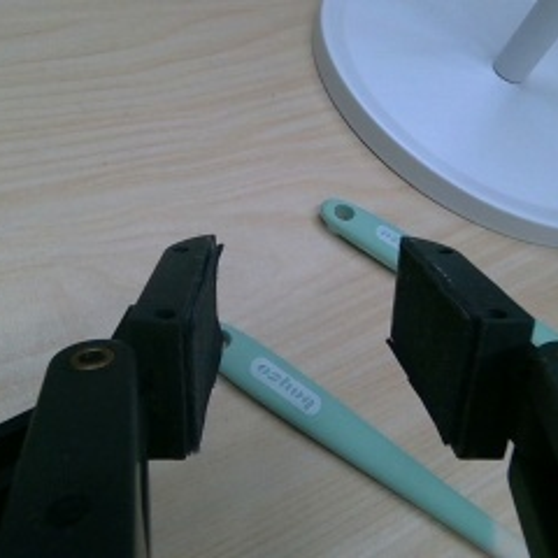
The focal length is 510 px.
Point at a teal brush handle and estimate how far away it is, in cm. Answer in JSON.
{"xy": [254, 368], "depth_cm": 15.2}
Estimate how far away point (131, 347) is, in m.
0.08
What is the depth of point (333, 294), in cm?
18.1
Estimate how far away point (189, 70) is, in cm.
22.1
